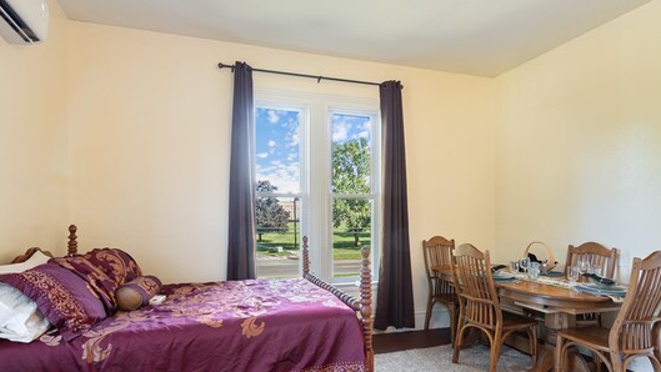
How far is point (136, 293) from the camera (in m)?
2.250
